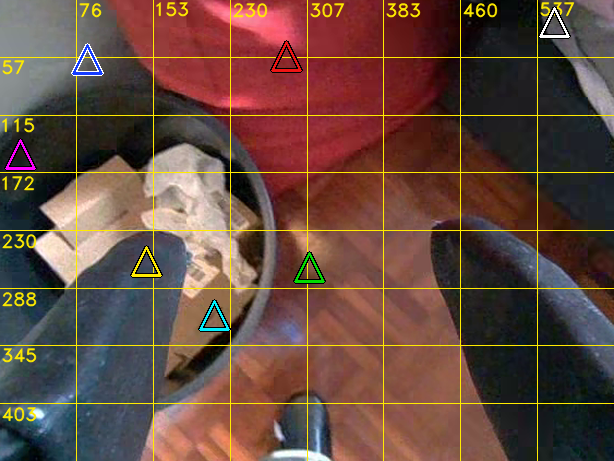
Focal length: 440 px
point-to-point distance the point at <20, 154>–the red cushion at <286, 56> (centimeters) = 27.7
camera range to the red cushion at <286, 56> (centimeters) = 37.2
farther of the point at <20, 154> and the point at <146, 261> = point at <20, 154>
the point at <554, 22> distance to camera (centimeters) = 42.0
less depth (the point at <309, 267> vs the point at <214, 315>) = point at <214, 315>
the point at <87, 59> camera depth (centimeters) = 42.2
